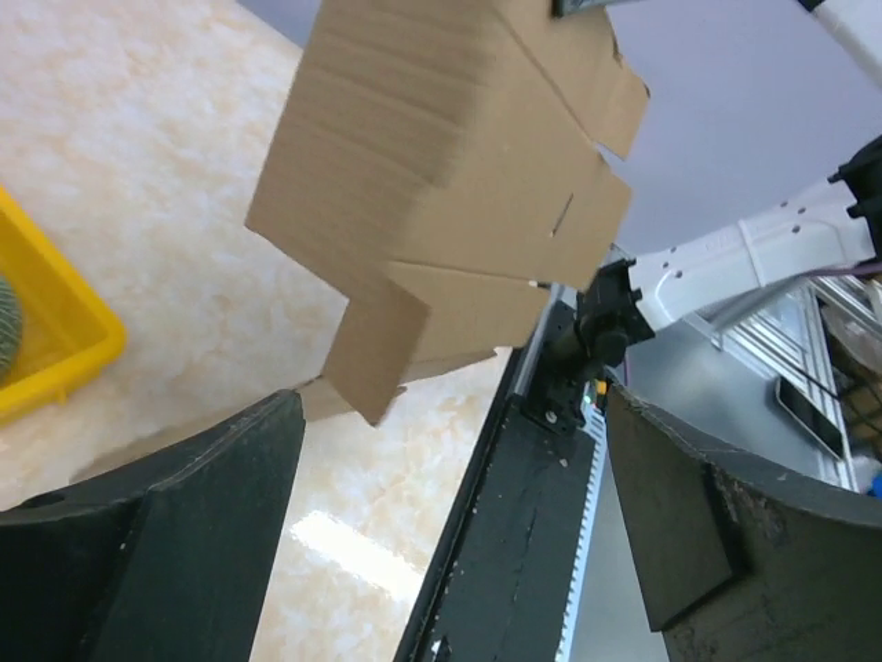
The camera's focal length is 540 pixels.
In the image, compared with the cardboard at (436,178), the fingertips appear lower.
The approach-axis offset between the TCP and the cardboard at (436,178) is 3 inches.
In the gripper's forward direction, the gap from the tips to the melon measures 5 inches.
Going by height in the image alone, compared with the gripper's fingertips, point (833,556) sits lower.
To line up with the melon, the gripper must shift left.
